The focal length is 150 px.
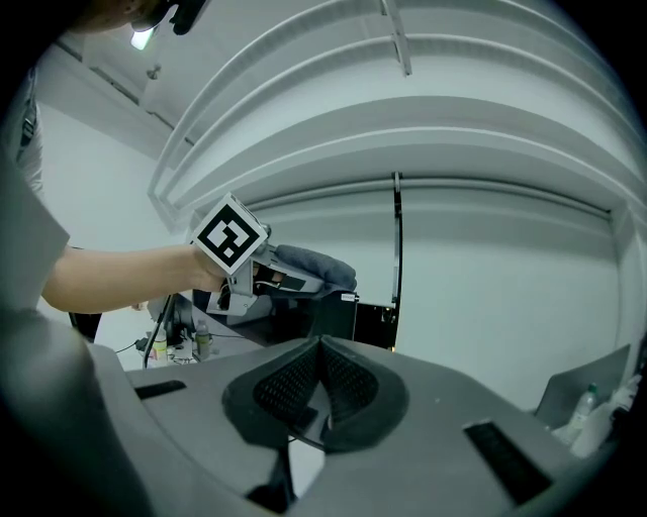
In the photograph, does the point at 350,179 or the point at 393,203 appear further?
the point at 350,179

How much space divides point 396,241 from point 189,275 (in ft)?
2.247

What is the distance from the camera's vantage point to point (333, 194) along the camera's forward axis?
804 millimetres

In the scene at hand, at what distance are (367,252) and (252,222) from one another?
0.589 metres

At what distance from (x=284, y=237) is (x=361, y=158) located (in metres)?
0.593

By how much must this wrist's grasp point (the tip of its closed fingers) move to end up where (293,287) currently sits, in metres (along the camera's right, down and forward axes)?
(-0.036, -0.015, 0.108)

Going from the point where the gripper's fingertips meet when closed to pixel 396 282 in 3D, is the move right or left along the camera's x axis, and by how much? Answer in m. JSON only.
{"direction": "right", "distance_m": 0.309}

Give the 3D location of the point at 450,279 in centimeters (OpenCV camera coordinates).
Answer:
(50.0, 7.3, 50.2)

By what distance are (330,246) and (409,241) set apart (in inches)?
14.61

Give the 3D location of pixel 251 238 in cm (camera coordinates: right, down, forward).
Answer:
(-7.8, -2.4, 15.4)

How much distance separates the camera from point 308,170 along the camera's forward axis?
714 mm

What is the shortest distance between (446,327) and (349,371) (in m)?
0.636

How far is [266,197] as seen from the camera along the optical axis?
3.278ft

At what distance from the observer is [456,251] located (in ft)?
1.670

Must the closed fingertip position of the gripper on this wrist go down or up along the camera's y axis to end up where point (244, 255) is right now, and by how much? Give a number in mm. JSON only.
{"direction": "up", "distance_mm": 58}

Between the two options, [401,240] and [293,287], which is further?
[401,240]

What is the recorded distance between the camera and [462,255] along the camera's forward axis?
49.5 cm

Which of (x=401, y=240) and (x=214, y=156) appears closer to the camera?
(x=401, y=240)

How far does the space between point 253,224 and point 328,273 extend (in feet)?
0.454

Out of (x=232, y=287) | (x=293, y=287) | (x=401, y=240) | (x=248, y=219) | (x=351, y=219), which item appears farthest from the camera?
(x=351, y=219)

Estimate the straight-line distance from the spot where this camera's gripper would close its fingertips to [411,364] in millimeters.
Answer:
68

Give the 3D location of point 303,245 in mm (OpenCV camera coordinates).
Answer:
(-109, -80, 822)

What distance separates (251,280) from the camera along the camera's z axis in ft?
0.560

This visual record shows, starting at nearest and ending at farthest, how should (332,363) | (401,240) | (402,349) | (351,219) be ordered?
(332,363)
(402,349)
(401,240)
(351,219)

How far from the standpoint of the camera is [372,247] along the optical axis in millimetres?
669

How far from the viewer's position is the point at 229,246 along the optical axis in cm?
14.8

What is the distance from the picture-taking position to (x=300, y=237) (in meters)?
0.842
